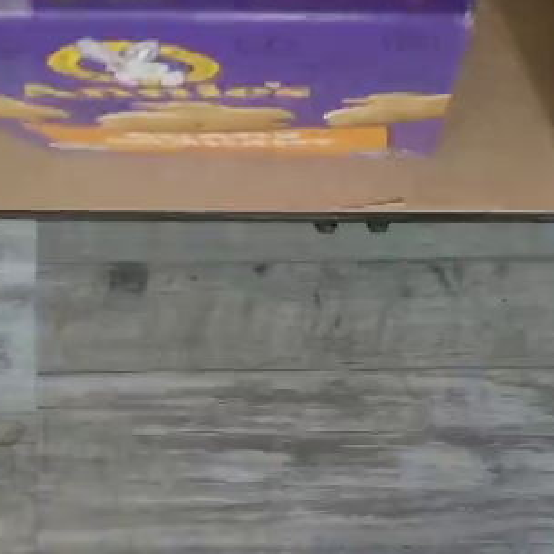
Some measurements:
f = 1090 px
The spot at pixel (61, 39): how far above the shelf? 190 millimetres
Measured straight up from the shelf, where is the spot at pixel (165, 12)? 201 millimetres
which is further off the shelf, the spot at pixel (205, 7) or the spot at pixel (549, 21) the spot at pixel (205, 7)
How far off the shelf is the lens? 404 millimetres
